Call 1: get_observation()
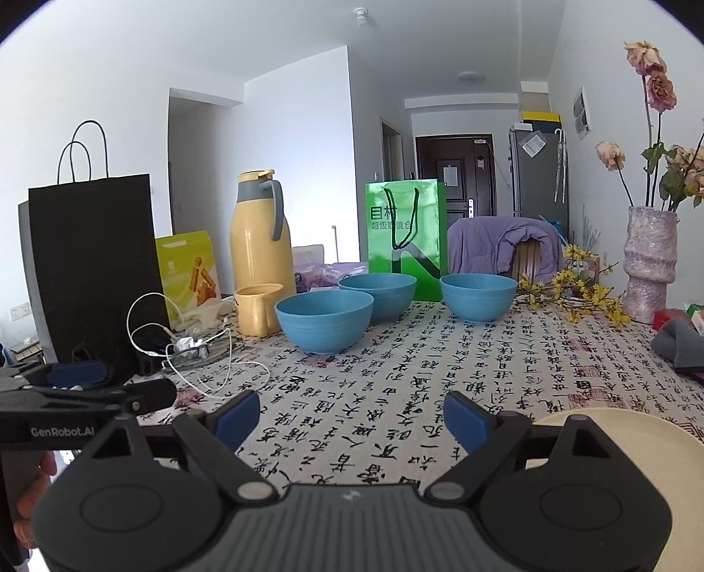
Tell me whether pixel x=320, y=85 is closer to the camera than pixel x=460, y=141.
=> yes
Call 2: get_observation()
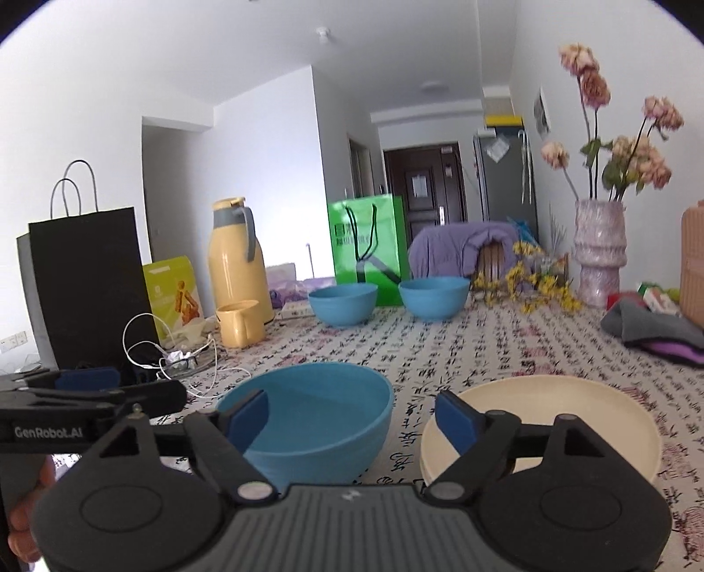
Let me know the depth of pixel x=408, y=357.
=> approximately 19.4 inches
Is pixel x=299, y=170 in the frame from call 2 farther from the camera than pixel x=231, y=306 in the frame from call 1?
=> yes
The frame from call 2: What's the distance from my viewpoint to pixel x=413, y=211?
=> approximately 195.0 inches
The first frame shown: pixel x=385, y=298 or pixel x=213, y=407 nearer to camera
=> pixel x=213, y=407
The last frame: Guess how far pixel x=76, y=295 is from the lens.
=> approximately 16.7 inches
